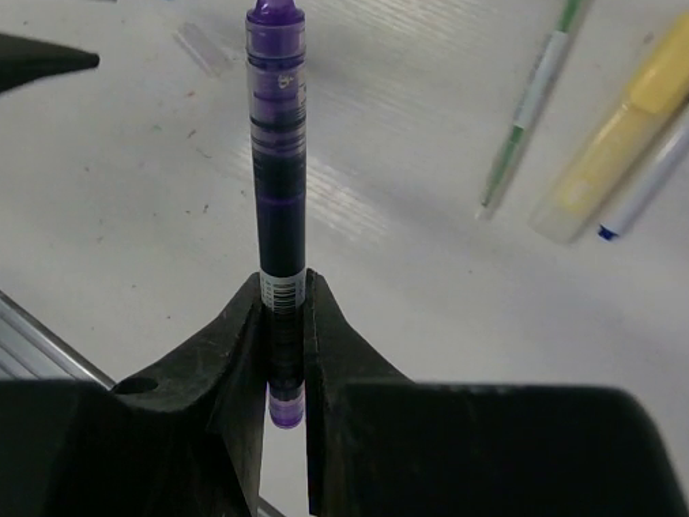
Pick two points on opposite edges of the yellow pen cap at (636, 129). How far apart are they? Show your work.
True span ~ 2.1 cm
Opposite edges: (613, 112), (651, 140)
Span in pixels = sqrt((651 - 613)**2 + (140 - 112)**2) = 47 px
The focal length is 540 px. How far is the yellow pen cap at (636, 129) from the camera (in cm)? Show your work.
Distance = focal length * true span / span in pixels = 540 * 2.1 / 47 = 24.1 cm
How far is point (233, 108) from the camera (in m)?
0.350
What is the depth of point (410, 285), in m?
0.317
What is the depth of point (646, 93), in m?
0.238
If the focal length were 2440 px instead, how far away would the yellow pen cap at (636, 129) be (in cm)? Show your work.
Distance = focal length * true span / span in pixels = 2440 * 2.1 / 47 = 109.0 cm
